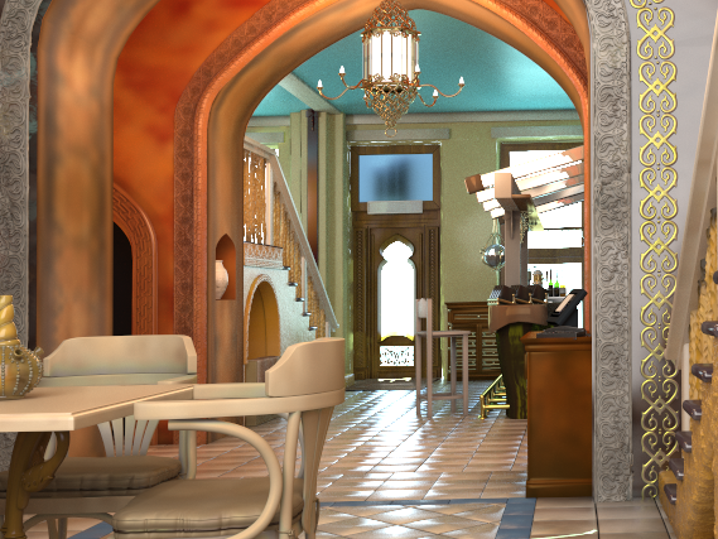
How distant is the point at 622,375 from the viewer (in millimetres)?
6618

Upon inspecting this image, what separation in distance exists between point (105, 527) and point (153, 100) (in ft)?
16.7

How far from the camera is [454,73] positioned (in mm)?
14943

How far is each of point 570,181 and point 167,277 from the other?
5.40m

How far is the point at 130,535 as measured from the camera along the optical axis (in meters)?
3.44

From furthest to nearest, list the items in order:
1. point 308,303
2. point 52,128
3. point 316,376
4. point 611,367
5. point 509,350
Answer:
point 308,303 → point 509,350 → point 52,128 → point 611,367 → point 316,376

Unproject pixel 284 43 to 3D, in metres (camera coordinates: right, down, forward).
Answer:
(-0.72, -2.21, 10.88)

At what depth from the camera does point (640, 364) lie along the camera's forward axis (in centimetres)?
669

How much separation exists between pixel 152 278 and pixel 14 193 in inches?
131

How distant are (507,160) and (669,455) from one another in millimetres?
11720

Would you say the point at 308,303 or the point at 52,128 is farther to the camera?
the point at 308,303

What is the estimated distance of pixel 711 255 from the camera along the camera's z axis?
182 inches

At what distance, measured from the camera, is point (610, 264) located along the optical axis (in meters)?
6.64

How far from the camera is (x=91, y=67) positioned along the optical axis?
27.1 ft

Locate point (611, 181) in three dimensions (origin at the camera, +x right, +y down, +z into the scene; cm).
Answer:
(159, -56, 668)

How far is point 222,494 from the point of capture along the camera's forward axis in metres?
3.73

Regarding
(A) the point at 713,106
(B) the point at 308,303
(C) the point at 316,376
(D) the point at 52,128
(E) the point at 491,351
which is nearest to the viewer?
(C) the point at 316,376

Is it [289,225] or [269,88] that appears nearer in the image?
[269,88]

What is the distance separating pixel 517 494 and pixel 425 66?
857cm

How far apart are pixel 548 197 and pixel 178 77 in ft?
19.3

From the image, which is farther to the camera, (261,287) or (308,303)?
(308,303)

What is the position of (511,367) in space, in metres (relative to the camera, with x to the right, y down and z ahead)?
(1.67, 1.07, 11.53)

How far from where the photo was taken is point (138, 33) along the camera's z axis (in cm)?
1080
